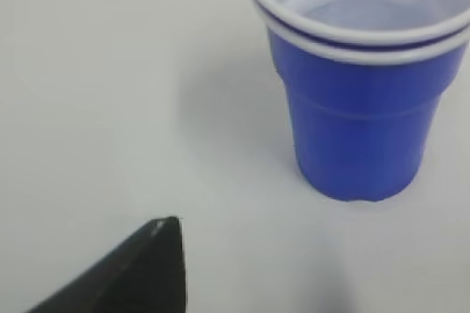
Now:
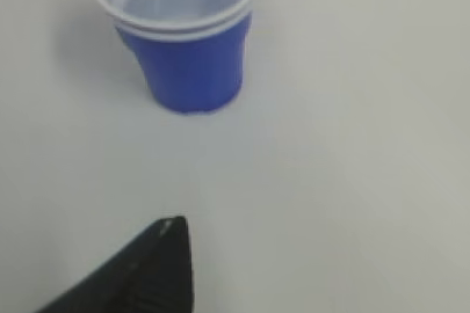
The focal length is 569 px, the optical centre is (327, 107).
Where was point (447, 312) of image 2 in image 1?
out of view
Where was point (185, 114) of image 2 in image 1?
[340, 202]
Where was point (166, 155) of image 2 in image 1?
[316, 258]
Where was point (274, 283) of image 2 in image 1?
out of view
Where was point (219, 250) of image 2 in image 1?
out of view
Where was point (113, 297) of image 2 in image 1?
on the gripper
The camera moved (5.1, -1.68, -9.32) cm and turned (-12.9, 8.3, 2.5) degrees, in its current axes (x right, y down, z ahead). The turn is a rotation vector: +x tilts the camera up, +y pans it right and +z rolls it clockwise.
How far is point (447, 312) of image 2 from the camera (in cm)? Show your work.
Match in image 1: out of view, so can't triangulate
Estimated depth ≈ 26.1 cm
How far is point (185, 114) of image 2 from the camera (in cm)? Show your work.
Match in image 1: (340, 202)
Lens distortion: small
Without the rotation = (340, 202) rotated by (12.9, -8.3, -2.5) degrees = (259, 74)
Disparity in x = 259 - 185 = 74 px
Pixels from centre = 259 - 327 = -68 px
Depth = (focal length · move right - pixels from centre · move ahead) / disparity = (569 · 5.1 - (-68) · (-9.32)) / 74 = (2901.9 - 633.76) / 74 = 2268.14 / 74 = 30.7 cm
